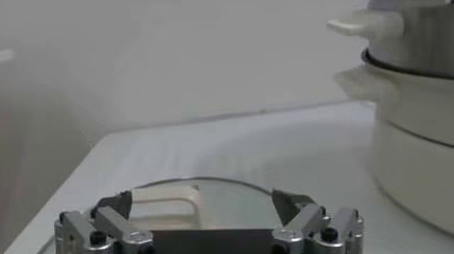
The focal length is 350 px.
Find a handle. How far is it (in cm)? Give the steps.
Position in the image: (373, 24)
Opposite edges: (327, 24), (403, 24)
Apparent size = 403 - 327 = 76 px
Actual size: about 6.9 cm
Depth = focal length * actual size / apparent size = 350 * 6.9 / 76 = 31.8 cm
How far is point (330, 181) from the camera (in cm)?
42.8
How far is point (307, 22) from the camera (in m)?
0.64
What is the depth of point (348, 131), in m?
0.55
